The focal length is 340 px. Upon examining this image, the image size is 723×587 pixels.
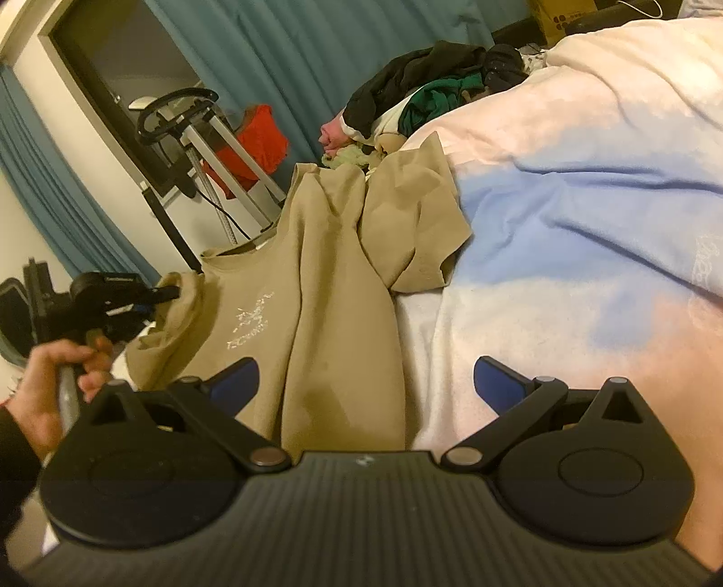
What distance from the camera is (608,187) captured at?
17.3 centimetres

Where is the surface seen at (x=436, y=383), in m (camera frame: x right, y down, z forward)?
(0.034, 0.050, 0.157)

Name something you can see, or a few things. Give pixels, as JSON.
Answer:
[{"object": "shirt", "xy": [316, 294]}]

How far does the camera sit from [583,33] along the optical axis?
53.9 centimetres

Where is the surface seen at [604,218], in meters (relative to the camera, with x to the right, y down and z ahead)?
(0.140, -0.037, 0.159)

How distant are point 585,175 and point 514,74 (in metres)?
0.833

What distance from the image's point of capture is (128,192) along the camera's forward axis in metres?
1.374

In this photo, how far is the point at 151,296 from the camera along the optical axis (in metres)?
0.314

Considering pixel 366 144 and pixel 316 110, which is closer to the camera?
pixel 366 144

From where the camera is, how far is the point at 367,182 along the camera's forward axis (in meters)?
0.334

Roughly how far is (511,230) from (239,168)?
104.4 centimetres

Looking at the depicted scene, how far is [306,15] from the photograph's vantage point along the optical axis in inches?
39.96

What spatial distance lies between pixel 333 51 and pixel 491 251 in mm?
1304

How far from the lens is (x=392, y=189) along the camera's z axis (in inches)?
10.89

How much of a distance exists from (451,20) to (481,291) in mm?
1382

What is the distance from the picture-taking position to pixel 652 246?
4.98 inches

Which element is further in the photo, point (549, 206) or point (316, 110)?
point (316, 110)

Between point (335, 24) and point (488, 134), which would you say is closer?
point (488, 134)
